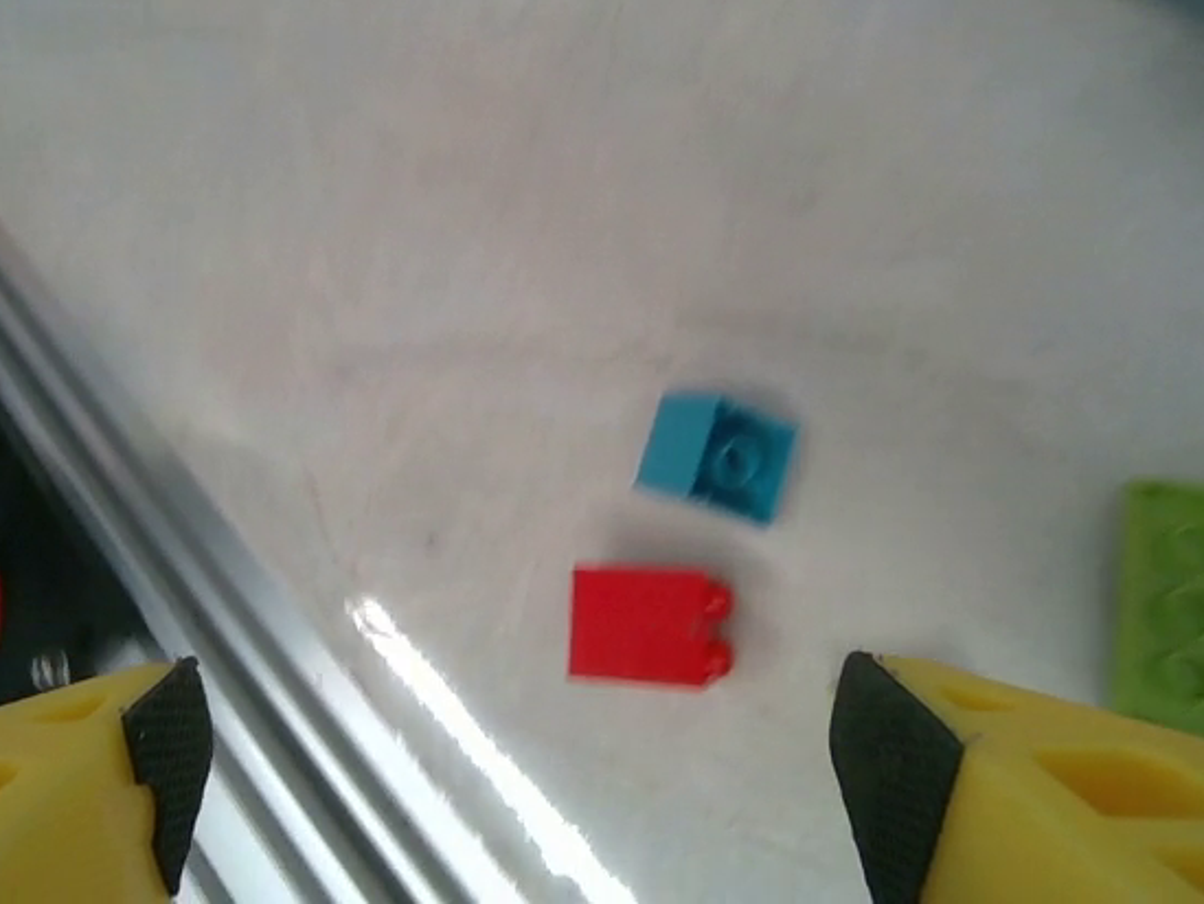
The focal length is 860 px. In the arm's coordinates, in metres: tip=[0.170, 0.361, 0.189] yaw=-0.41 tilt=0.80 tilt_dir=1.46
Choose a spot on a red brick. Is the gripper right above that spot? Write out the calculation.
Red brick: pixel (650, 626)
Going straight down, the gripper lands at: (683, 664)
Error right in the image ≈ -0.008 m
Error up in the image ≈ 0.009 m
Image right, in the arm's axes = (cos(yaw), sin(yaw)) = (cos(-0.41), sin(-0.41)) = (0.917, -0.399)
Image up, in the arm's axes = (-sin(yaw), cos(yaw)) = (0.399, 0.917)
Move = error right × image right + error up × image up = -0.008 × (0.917, -0.399) + 0.009 × (0.399, 0.917) = (-0.004, 0.011) m
Target = tip + move = (0.170, 0.361) + (-0.004, 0.011) = (0.166, 0.372) m
Length of the move = √((-0.004)² + 0.011²) = 0.012 m
Lined up (within 0.02 m)? 0.012 < 0.02, so yes
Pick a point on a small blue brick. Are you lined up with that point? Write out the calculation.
Small blue brick: pixel (718, 450)
Going straight down, the gripper lands at: (683, 664)
Error right in the image ≈ 0.014 m
Error up in the image ≈ 0.058 m
Image right, in the arm's axes = (cos(yaw), sin(yaw)) = (cos(-0.41), sin(-0.41)) = (0.917, -0.399)
Image up, in the arm's axes = (-sin(yaw), cos(yaw)) = (0.399, 0.917)
Move = error right × image right + error up × image up = 0.014 × (0.917, -0.399) + 0.058 × (0.399, 0.917) = (0.036, 0.048) m
Target = tip + move = (0.170, 0.361) + (0.036, 0.048) = (0.206, 0.409) m
Length of the move = √(0.036² + 0.048²) = 0.060 m
Lined up (within 0.02 m)? 0.060 ≥ 0.02, so no
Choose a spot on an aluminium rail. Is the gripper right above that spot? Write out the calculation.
Aluminium rail: pixel (143, 510)
Going straight down, the gripper lands at: (683, 664)
Error right in the image ≈ -0.212 m
Error up in the image ≈ 0.058 m
Image right, in the arm's axes = (cos(yaw), sin(yaw)) = (cos(-0.41), sin(-0.41)) = (0.917, -0.399)
Image up, in the arm's axes = (-sin(yaw), cos(yaw)) = (0.399, 0.917)
Move = error right × image right + error up × image up = -0.212 × (0.917, -0.399) + 0.058 × (0.399, 0.917) = (-0.171, 0.138) m
Target = tip + move = (0.170, 0.361) + (-0.171, 0.138) = (-0.001, 0.499) m
Length of the move = √((-0.171)² + 0.138²) = 0.220 m
Lined up (within 0.02 m)? 0.220 ≥ 0.02, so no
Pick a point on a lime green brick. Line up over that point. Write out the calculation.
Lime green brick: pixel (1170, 597)
Going straight down, the gripper lands at: (683, 664)
Error right in the image ≈ 0.122 m
Error up in the image ≈ 0.014 m
Image right, in the arm's axes = (cos(yaw), sin(yaw)) = (cos(-0.41), sin(-0.41)) = (0.917, -0.399)
Image up, in the arm's axes = (-sin(yaw), cos(yaw)) = (0.399, 0.917)
Move = error right × image right + error up × image up = 0.122 × (0.917, -0.399) + 0.014 × (0.399, 0.917) = (0.117, -0.036) m
Target = tip + move = (0.170, 0.361) + (0.117, -0.036) = (0.287, 0.325) m
Length of the move = √(0.117² + (-0.036)²) = 0.122 m
Lined up already (within 0.02 m)? 0.122 ≥ 0.02, so no
